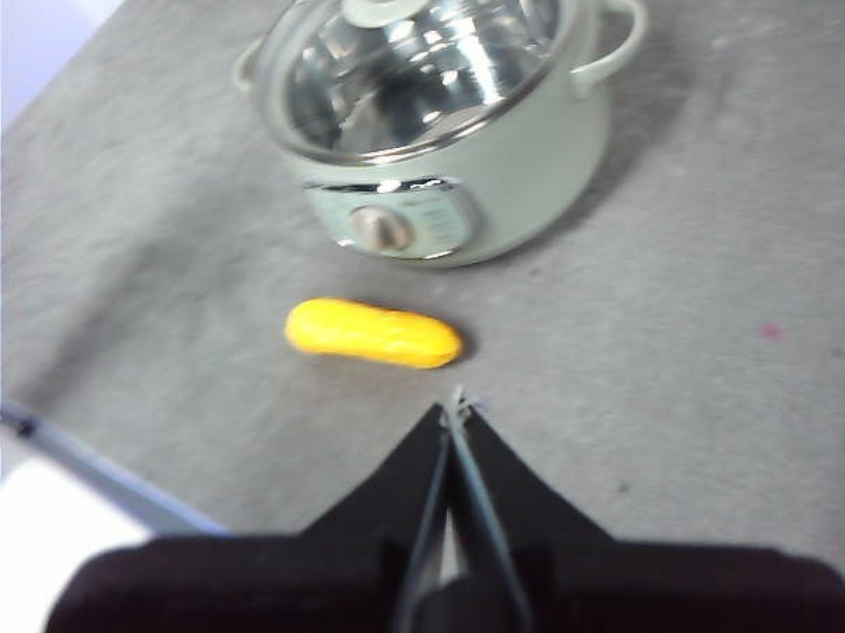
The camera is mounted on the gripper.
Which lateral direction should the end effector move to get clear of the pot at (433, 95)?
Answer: right
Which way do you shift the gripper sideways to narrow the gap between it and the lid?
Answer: left
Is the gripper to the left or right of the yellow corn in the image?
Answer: right
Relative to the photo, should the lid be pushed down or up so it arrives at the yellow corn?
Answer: down
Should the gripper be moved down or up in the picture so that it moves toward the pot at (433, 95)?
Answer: up
